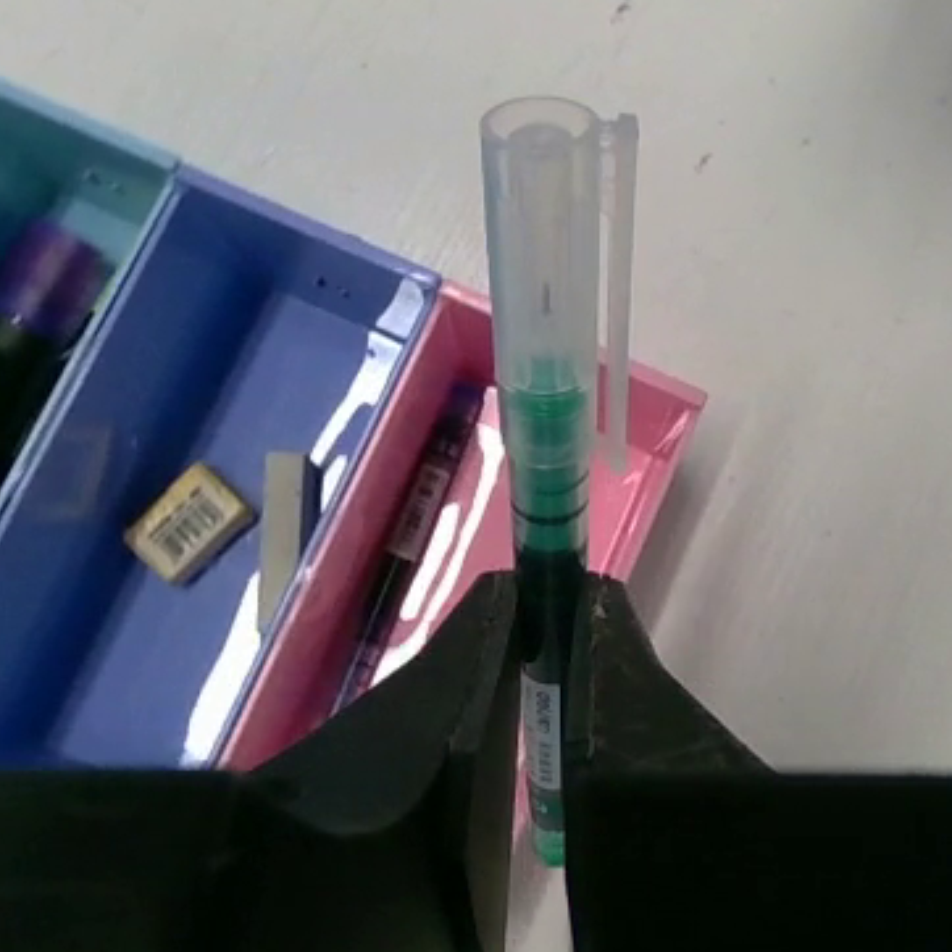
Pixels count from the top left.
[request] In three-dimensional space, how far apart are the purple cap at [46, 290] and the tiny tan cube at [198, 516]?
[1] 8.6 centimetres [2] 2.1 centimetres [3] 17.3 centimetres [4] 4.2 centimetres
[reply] 1
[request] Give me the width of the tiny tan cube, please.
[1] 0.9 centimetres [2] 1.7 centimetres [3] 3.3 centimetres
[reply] 3
